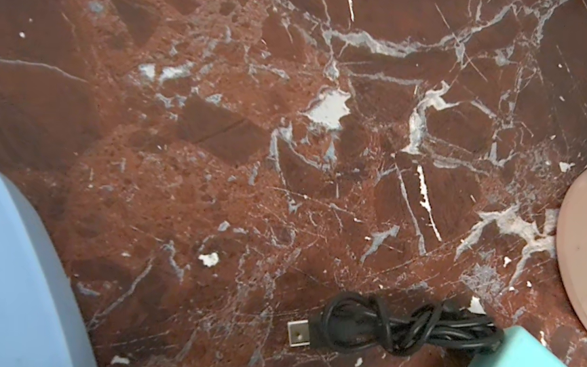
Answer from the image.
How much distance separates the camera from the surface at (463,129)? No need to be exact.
8 in.
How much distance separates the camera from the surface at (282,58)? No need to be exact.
8 in.
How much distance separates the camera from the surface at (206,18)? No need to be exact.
8 in.
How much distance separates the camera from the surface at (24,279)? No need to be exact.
5 in.
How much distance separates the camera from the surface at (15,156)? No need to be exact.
7 in.
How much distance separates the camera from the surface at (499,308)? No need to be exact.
7 in.
